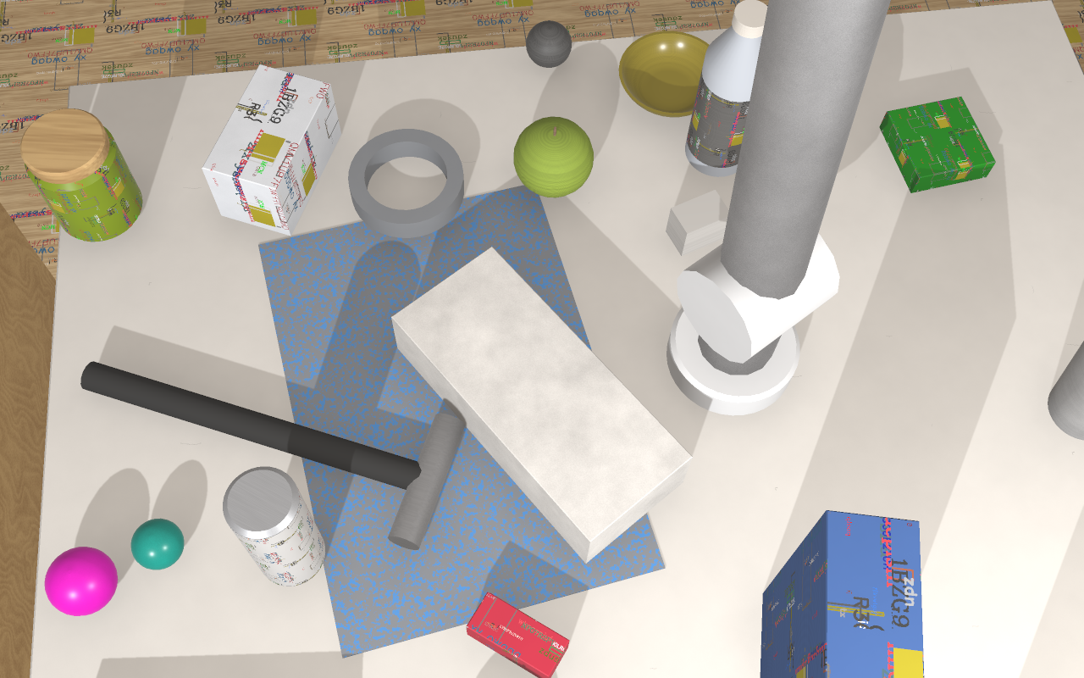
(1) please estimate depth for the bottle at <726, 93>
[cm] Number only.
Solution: 98.9
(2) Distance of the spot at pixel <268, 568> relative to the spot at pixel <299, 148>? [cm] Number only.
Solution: 37.1
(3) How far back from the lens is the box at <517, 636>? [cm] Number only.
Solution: 86.6
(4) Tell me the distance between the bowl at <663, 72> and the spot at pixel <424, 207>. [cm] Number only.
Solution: 28.9
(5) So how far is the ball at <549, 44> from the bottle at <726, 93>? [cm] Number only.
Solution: 20.9
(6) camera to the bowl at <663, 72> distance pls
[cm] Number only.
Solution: 114.5
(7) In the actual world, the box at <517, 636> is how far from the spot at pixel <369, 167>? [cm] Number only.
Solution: 45.8
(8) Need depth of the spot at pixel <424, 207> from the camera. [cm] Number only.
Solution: 104.2
